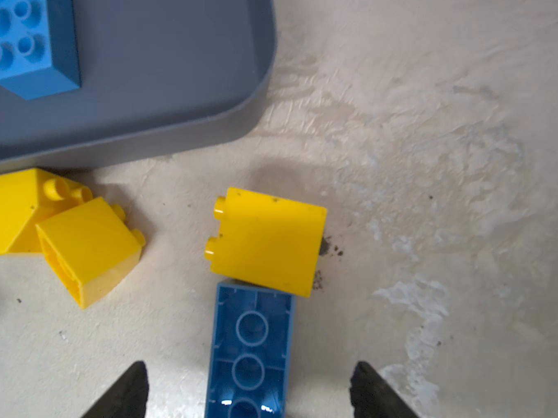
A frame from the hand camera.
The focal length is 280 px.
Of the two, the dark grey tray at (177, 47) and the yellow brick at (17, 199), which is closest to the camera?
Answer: Pretty sure it's the yellow brick.
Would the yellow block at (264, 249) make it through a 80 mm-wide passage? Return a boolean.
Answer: True
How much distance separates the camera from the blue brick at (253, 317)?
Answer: Maybe 115 mm.
